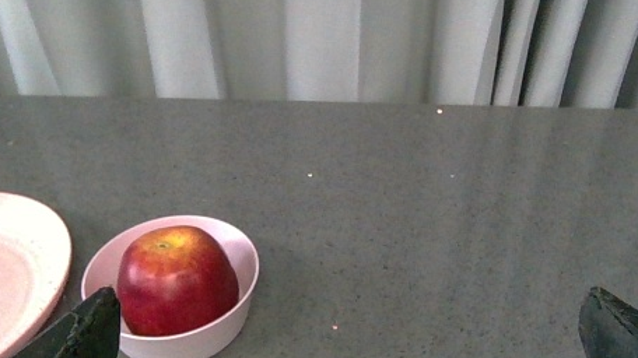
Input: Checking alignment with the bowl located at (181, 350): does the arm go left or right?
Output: left
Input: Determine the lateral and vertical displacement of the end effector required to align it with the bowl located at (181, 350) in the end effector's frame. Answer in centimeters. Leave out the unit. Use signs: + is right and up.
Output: [-8.6, -19.9]
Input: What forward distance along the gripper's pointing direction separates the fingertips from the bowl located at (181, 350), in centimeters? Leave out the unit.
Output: 17.3
